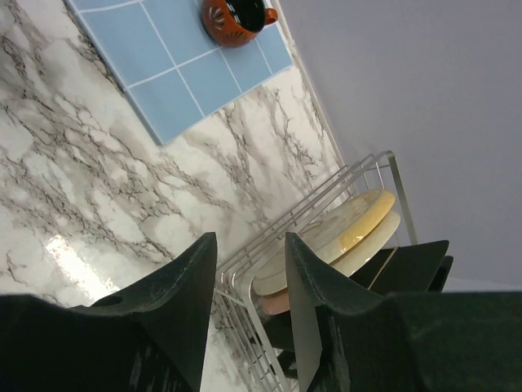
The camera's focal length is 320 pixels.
**In the picture, is the mug further left or further right than the cream-yellow plate at <330, 236>?
1: left 2: right**
1

**Picture-wise, does getting the mug to the cream-yellow plate at <330, 236> require moving it down or up?
1: up 2: down**
2

